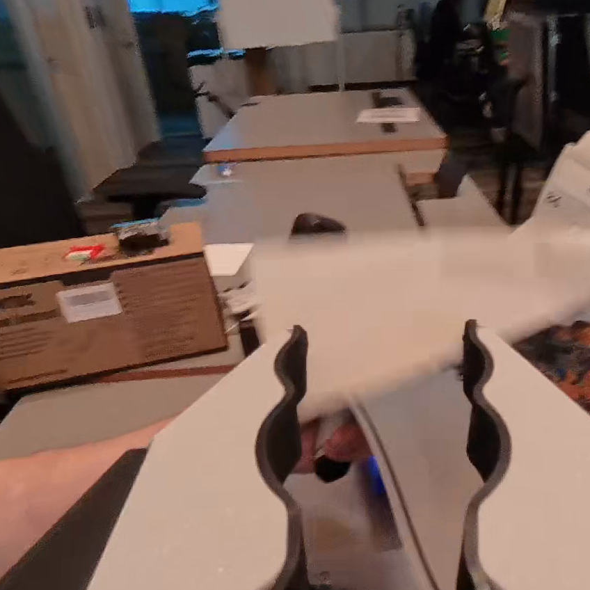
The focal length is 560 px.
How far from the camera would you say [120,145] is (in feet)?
17.670

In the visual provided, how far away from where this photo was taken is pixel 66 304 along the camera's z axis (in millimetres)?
739

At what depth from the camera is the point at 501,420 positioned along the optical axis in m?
0.092

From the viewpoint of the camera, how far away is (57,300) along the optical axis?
735mm

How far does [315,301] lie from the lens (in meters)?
0.182

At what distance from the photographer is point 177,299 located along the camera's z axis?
0.762 m
